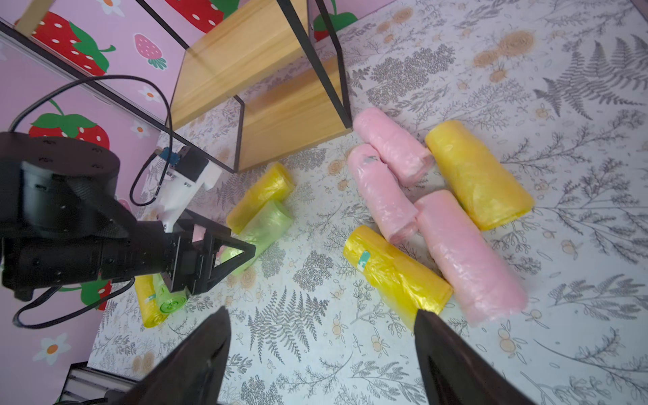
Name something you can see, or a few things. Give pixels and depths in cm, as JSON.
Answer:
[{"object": "yellow roll", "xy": [396, 273], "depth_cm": 27.1}]

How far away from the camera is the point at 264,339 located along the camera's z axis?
0.371 m

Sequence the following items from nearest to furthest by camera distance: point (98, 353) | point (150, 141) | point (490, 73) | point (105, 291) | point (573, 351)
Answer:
point (573, 351) < point (490, 73) < point (98, 353) < point (105, 291) < point (150, 141)

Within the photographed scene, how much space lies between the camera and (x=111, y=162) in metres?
0.195

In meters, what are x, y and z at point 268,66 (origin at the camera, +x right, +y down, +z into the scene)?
(-0.070, -0.168, 0.310)

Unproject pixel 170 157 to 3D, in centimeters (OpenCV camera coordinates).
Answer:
(-17.0, -4.3, 25.8)

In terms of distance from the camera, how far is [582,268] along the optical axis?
235mm

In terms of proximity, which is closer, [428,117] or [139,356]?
[428,117]

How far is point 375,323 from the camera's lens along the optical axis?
1.003 feet

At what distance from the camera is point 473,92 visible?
350 millimetres

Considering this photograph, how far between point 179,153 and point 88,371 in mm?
666

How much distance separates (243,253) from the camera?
300 millimetres

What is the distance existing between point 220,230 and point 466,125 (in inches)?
14.63

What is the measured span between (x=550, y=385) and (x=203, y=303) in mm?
517

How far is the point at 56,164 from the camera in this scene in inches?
6.73

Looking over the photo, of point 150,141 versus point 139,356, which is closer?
point 139,356

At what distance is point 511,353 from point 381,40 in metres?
0.523

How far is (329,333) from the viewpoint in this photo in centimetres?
32.8
